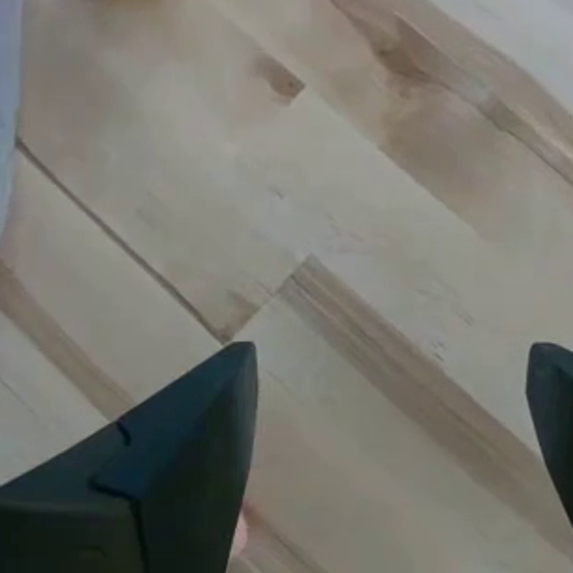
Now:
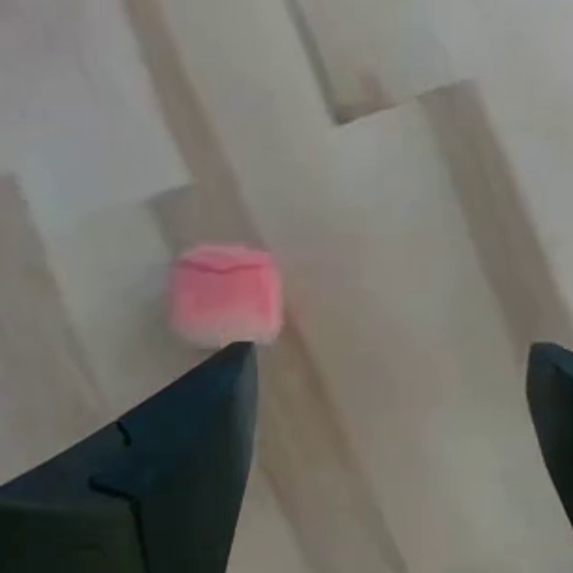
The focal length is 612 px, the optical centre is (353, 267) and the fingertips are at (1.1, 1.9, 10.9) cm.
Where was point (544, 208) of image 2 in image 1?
[414, 327]
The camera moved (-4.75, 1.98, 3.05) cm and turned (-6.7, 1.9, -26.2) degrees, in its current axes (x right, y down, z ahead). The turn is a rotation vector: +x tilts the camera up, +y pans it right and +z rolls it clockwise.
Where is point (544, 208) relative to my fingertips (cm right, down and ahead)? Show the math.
Match in image 1: (414, 327)
Lens distortion: small
Corrected for the turn = (414, 327) rotated by (6.7, -1.9, 26.2) degrees = (377, 274)
Parallax in x = 377 - 544 = -167 px
Pixels from centre = 377 - 353 = 24 px
Depth = (focal length * move right - pixels from centre * move ahead) / parallax = (612 * (-4.75) - 24 * 3.05) / (-167) = (-2907 - 73.2) / (-167) = -2980.2 / (-167) = 17.8 cm
Right of the camera = (x - centre x) * depth / focal length = (544 - 353) * 17.8 / 612 = 5.6 cm
Down from the camera = (y - centre y) * depth / focal length = (208 - 267) * 17.8 / 612 = -1.7 cm
From the fingertips = (right, down, depth) - fingertips = (5.6, -1.7, 17.8) - (1.1, 1.9, 10.9) = (4.5, -3.6, 6.9) cm
Between the fingers? no
